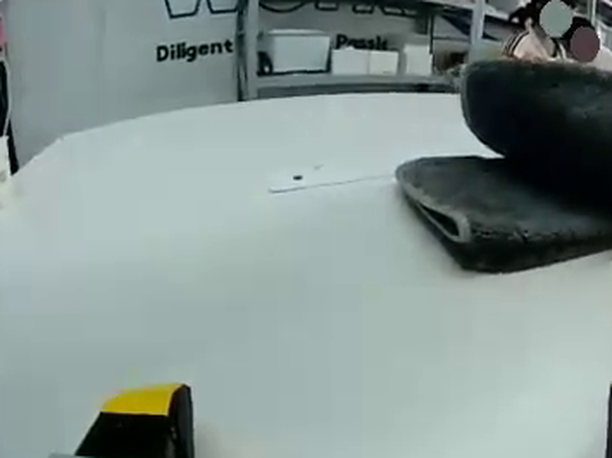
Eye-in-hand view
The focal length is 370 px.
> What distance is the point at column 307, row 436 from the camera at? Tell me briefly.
Seen from the camera, the point at column 307, row 436 lies at a depth of 129mm.
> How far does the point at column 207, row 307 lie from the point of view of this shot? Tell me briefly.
The point at column 207, row 307 lies at roughly 204mm from the camera.
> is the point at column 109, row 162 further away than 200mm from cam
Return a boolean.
true
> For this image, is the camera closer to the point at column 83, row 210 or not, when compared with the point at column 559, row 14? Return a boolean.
true
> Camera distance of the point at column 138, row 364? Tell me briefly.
Relative to the camera, the point at column 138, row 364 sits at a depth of 165mm.
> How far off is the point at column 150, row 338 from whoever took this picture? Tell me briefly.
Looking through the camera, the point at column 150, row 338 is about 182mm away.
